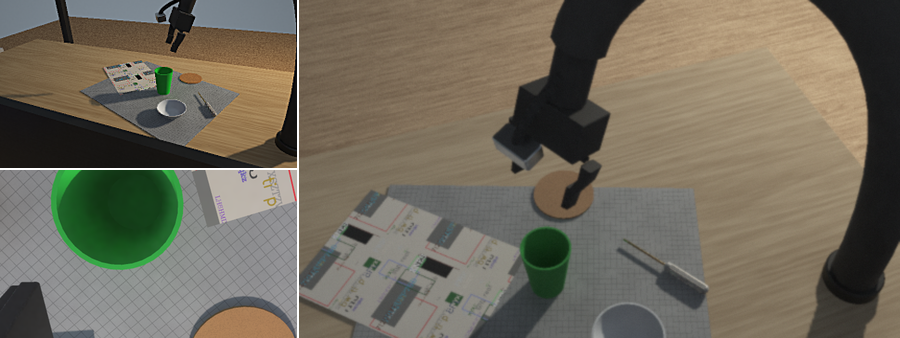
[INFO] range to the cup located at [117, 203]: 27.9 cm
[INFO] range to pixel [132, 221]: 28.1 cm
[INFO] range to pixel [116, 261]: 19.7 cm
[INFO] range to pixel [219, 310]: 29.4 cm
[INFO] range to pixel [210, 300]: 29.3 cm
